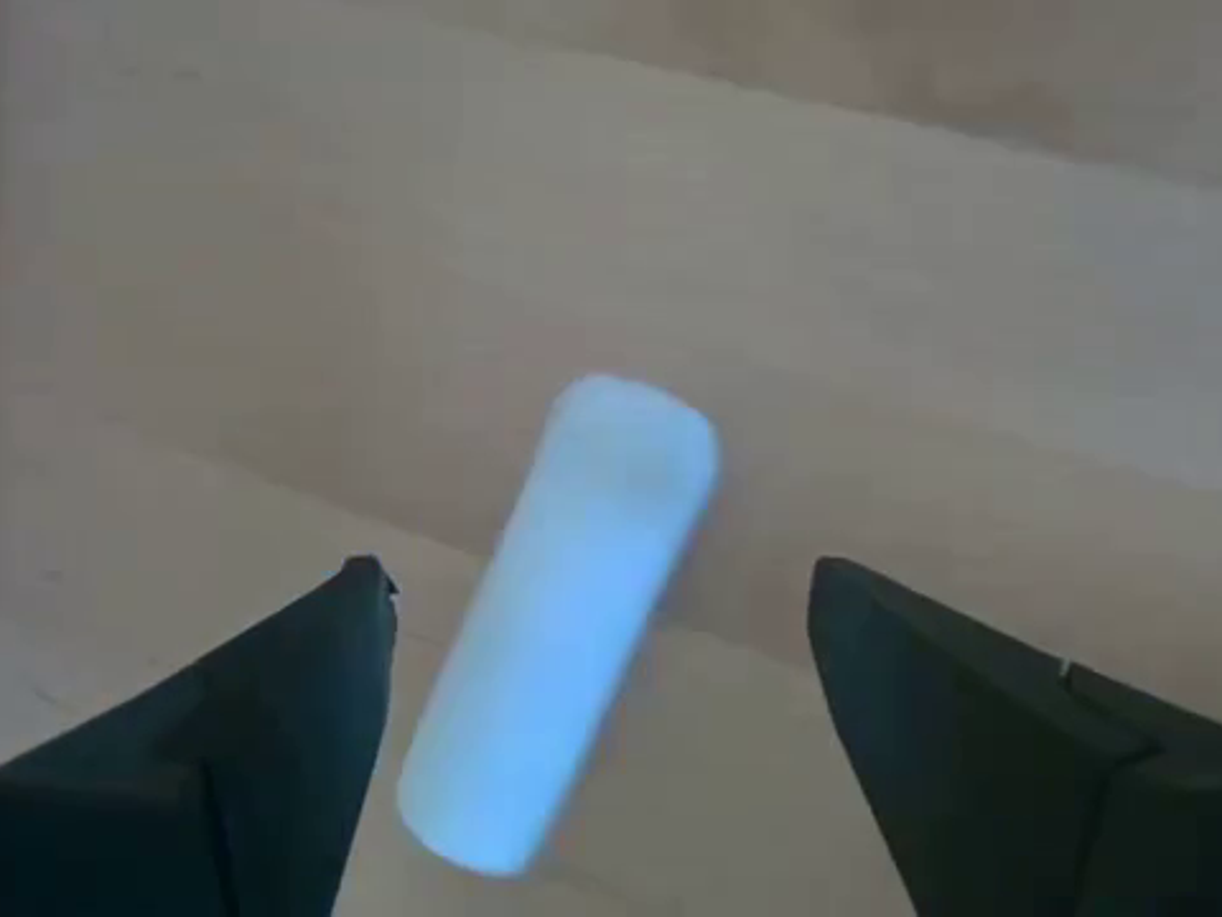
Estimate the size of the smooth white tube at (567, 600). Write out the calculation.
Actual size ≈ 8.2 cm
Edges: (454, 864), (660, 387)
Size in the image = √((660 − 454)² + (864 − 387)²) = 520 px
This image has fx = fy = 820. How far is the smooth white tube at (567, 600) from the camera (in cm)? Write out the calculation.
Distance = focal length × actual size / size in the image = 820 × 8.2 / 520 = 12.9 cm
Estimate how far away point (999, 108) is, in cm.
13.0
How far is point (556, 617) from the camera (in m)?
0.13
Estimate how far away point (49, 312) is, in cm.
17.2
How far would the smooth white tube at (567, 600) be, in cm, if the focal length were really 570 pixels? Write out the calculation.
Distance = focal length × actual size / size in the image = 570 × 8.2 / 520 = 9.0 cm
